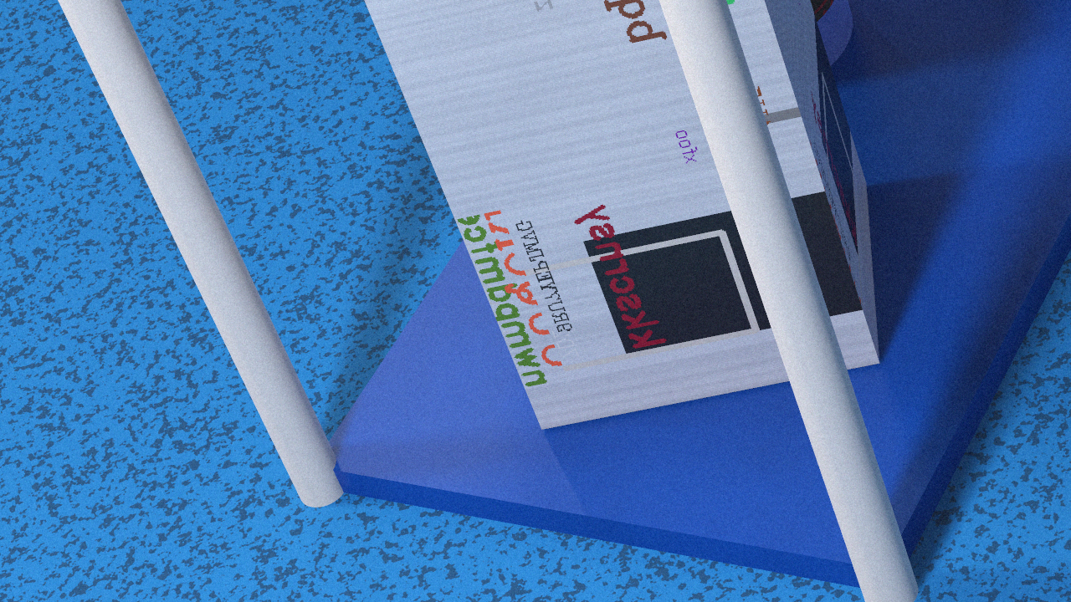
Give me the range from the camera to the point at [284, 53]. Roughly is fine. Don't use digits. ninety-nine centimetres
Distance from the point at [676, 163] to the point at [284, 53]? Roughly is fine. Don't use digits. twenty-four centimetres
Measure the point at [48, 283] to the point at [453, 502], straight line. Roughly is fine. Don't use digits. seventeen centimetres
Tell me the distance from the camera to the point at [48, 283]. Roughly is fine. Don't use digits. ninety-five centimetres
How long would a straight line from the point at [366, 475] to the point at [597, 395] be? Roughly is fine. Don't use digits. six centimetres
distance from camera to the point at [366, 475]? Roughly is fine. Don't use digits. eighty-four centimetres
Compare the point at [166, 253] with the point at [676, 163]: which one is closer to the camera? the point at [676, 163]
